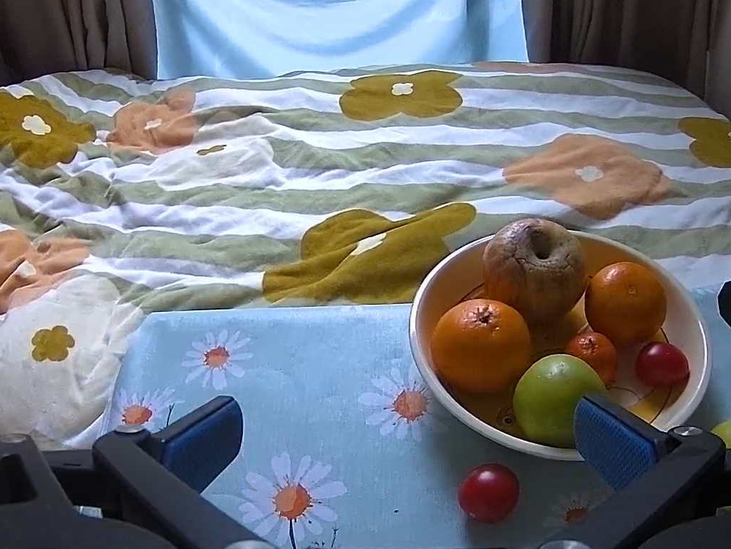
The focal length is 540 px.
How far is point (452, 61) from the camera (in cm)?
153.8
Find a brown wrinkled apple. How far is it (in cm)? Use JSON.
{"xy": [533, 263], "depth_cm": 33.3}
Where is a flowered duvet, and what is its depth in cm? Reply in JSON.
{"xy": [48, 211], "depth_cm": 86.0}
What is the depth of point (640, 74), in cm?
127.1
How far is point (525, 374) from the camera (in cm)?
28.8
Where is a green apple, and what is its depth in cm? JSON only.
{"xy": [549, 392], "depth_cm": 27.2}
